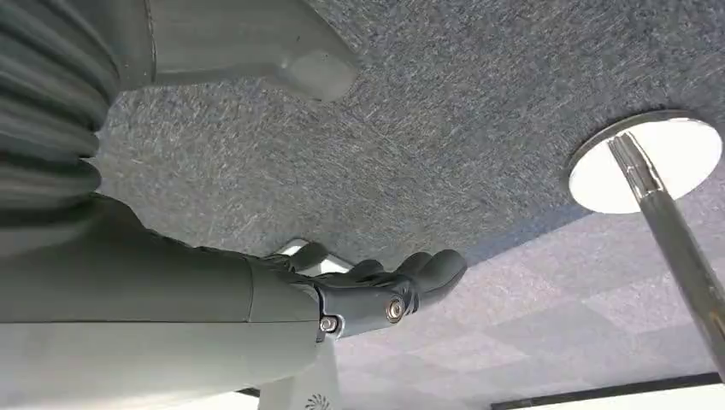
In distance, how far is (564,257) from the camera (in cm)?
123.8

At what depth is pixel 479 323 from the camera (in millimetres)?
1634

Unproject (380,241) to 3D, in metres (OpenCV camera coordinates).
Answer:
(0.059, 0.111, 1.219)

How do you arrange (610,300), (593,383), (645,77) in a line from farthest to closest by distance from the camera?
(593,383) > (610,300) > (645,77)

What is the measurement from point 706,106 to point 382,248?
891 millimetres

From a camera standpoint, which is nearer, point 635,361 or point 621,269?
point 621,269

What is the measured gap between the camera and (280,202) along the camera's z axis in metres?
1.090

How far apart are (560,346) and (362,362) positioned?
3.350 ft

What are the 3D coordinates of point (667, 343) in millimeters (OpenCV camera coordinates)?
(1431, 641, 1721)

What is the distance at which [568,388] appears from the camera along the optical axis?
2.290 m

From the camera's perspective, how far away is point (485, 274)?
134.0cm

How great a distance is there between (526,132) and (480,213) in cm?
29.9

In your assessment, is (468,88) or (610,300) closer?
(468,88)

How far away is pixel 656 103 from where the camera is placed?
797 millimetres

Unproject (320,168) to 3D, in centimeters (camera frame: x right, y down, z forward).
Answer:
(-11.3, -10.4, 98.7)

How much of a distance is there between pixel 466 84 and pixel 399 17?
0.204 meters

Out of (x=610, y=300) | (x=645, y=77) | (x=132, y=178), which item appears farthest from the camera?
(x=610, y=300)

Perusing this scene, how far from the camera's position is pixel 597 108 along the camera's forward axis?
81.5cm

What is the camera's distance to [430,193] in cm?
104.2

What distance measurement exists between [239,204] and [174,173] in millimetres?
195

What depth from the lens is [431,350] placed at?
189.6 cm

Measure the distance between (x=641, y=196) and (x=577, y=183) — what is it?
140mm

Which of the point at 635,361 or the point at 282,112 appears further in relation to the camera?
the point at 635,361
